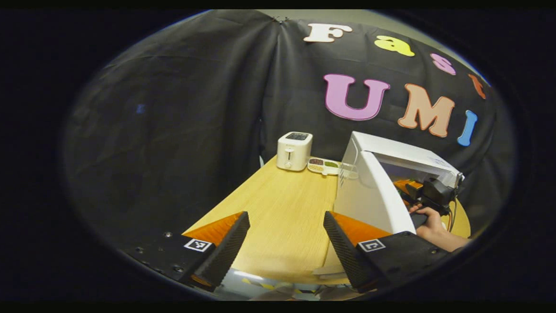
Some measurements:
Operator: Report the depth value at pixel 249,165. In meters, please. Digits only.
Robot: 0.851
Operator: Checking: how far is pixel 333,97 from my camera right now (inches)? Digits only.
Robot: 25.6
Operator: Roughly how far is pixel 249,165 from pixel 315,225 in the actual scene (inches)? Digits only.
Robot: 22.6
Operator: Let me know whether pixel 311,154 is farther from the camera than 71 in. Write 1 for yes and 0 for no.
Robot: 0
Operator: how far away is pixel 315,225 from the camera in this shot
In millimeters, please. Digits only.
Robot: 364
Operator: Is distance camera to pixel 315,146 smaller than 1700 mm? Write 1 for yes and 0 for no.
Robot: 1
